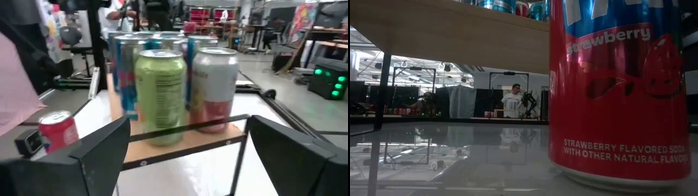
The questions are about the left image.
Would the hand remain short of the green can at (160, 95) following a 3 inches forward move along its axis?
Yes.
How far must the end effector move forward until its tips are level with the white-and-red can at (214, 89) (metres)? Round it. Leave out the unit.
0.13
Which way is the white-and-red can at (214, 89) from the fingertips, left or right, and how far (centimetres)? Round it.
right 5
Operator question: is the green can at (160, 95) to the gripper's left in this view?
Yes.
